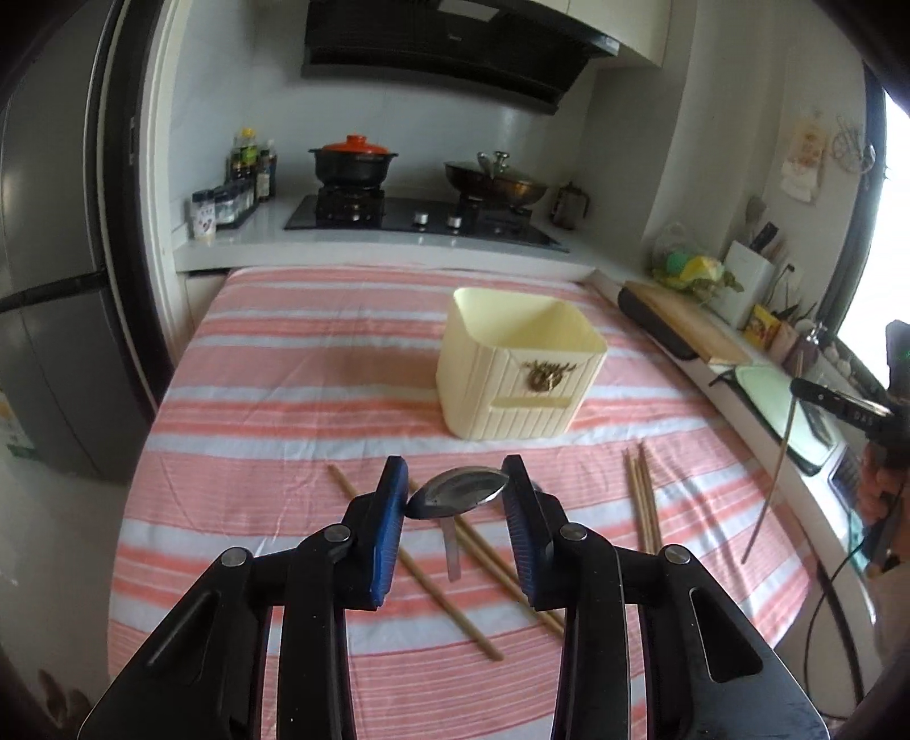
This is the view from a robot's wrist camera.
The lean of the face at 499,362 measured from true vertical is 0 deg.
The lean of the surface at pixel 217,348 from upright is 90 deg.
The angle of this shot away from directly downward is 53 deg.
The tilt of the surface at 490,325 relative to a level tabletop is 75 deg.
